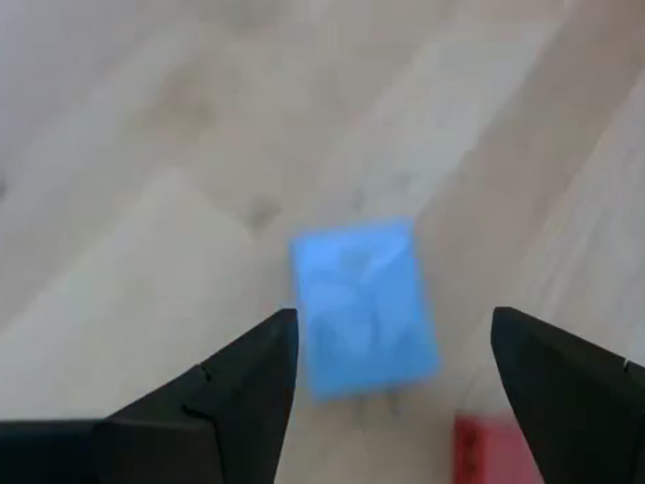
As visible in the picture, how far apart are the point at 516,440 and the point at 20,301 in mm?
193

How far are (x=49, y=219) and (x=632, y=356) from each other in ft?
0.789

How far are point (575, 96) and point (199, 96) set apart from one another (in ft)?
0.567

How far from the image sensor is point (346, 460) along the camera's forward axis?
0.158 meters

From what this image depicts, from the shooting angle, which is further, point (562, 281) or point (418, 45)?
point (418, 45)

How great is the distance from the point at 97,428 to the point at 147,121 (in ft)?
0.545

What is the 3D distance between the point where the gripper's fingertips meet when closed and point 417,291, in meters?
0.041

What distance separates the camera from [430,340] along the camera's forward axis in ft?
0.474

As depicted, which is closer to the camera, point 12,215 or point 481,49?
point 12,215

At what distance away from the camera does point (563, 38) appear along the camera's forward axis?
20.6cm

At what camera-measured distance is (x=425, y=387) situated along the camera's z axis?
16.5 cm

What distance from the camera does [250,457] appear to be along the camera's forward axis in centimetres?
7.4

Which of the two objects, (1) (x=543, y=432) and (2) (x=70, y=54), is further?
(2) (x=70, y=54)

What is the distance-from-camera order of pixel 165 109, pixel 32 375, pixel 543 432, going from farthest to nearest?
pixel 165 109 > pixel 32 375 > pixel 543 432

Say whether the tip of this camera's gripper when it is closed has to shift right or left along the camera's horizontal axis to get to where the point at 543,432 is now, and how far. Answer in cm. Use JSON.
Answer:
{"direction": "right", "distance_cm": 2.5}

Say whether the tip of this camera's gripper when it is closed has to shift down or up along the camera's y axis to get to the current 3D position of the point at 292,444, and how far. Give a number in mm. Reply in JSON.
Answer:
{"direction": "down", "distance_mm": 53}

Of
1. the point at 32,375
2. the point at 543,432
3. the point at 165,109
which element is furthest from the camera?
the point at 165,109

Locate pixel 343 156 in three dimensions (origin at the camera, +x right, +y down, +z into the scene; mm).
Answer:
(9, -36, 184)

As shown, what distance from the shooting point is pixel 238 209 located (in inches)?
6.94

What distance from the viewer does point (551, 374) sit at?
0.250 ft

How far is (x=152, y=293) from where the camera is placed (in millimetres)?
167

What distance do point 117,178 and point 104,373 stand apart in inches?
2.91

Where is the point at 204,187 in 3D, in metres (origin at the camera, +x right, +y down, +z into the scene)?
(-0.047, -0.022, 0.178)

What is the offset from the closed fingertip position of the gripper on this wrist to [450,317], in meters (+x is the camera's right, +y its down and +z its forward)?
(0.034, 0.010, 0.064)

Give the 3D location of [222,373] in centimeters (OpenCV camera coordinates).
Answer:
(-1.6, 2.1, 7.2)

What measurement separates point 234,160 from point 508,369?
0.432 feet

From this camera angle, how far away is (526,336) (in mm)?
85
